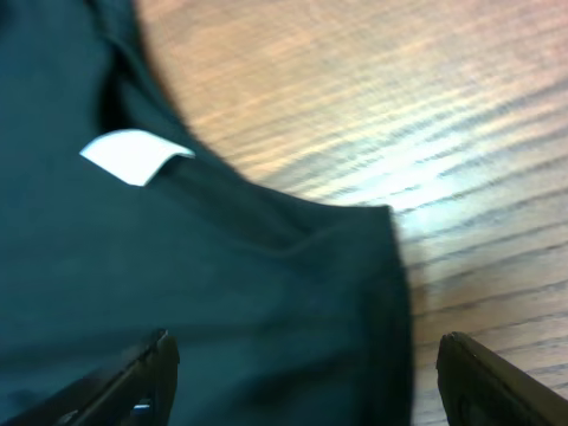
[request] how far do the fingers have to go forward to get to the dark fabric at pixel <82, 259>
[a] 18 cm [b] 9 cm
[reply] [b]
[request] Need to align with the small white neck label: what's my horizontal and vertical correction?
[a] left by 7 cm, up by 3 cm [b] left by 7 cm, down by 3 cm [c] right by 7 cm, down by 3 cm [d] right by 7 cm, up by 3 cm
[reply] [a]
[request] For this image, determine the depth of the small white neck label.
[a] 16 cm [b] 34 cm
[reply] [a]
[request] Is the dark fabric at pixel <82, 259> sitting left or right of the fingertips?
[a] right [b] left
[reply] [b]
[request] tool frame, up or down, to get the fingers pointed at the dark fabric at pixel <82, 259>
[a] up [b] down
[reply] [b]
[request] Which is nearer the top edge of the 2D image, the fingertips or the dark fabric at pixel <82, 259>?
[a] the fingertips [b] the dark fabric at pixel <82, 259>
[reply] [b]
